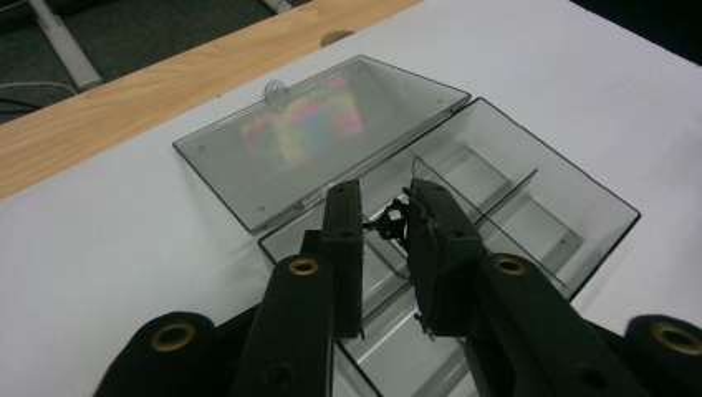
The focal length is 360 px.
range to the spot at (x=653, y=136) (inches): 12.1
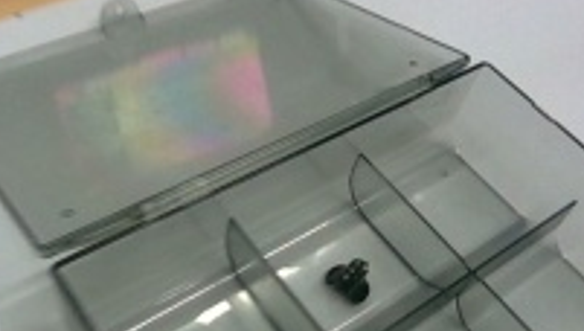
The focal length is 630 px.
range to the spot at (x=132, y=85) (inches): 10.8
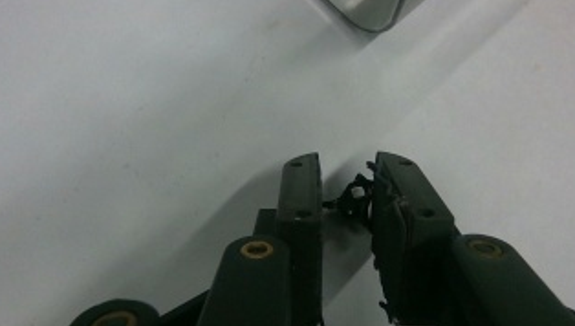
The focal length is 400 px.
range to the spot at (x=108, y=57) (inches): 5.1
